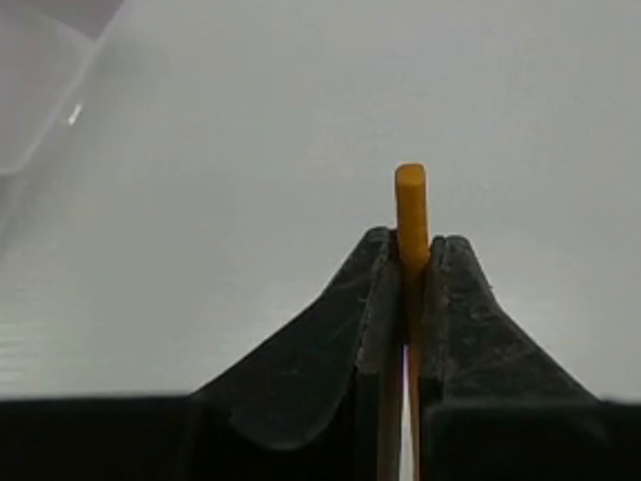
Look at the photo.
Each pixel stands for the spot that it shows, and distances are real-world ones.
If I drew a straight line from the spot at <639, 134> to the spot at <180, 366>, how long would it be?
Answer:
~285 mm
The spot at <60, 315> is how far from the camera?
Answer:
353 mm, roughly.
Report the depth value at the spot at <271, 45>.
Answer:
It's roughly 409 mm from the lens.
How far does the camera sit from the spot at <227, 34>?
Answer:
I'd estimate 402 mm.
